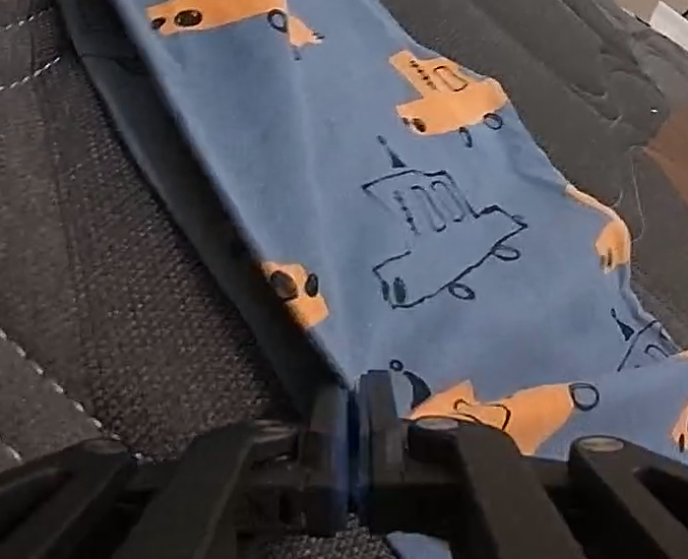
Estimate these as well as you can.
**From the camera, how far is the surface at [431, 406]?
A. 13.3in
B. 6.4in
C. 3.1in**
B. 6.4in

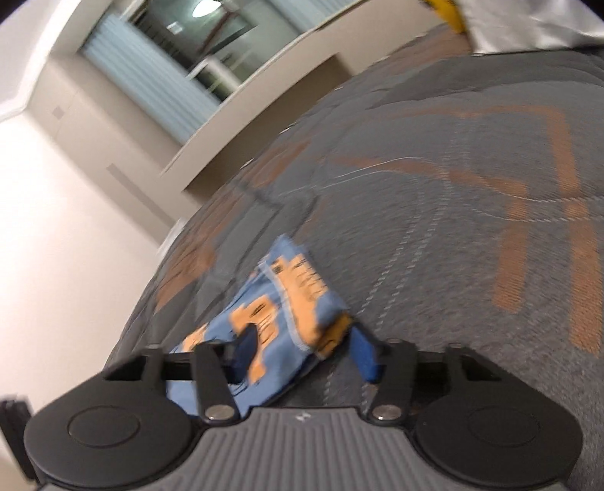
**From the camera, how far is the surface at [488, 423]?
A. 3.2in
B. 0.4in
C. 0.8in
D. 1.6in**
D. 1.6in

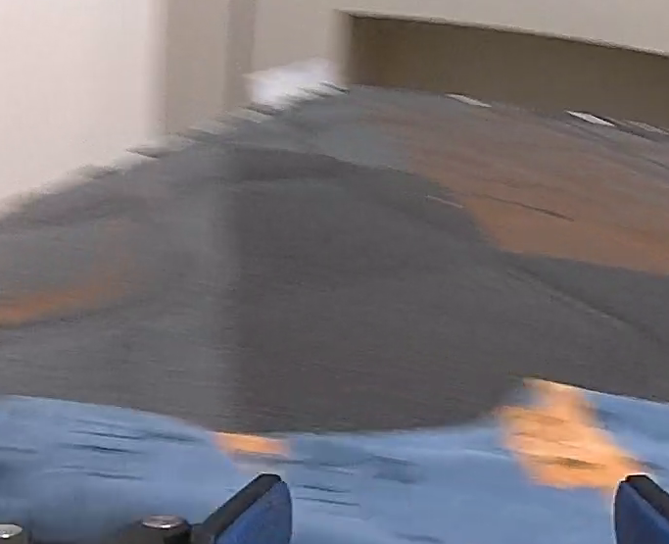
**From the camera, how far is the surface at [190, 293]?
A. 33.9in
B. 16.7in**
B. 16.7in

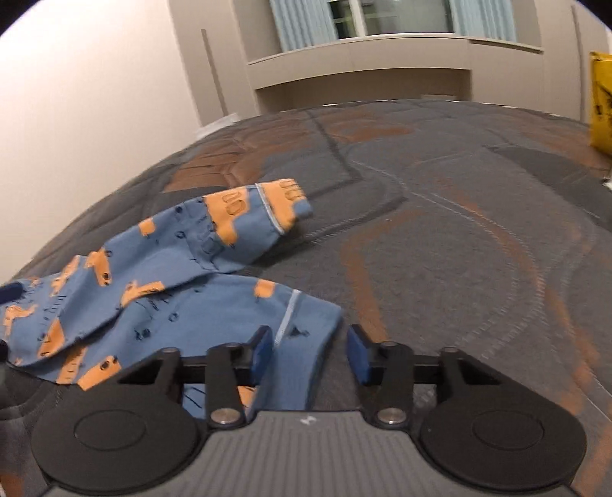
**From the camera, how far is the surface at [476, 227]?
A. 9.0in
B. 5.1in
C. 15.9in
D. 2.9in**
A. 9.0in

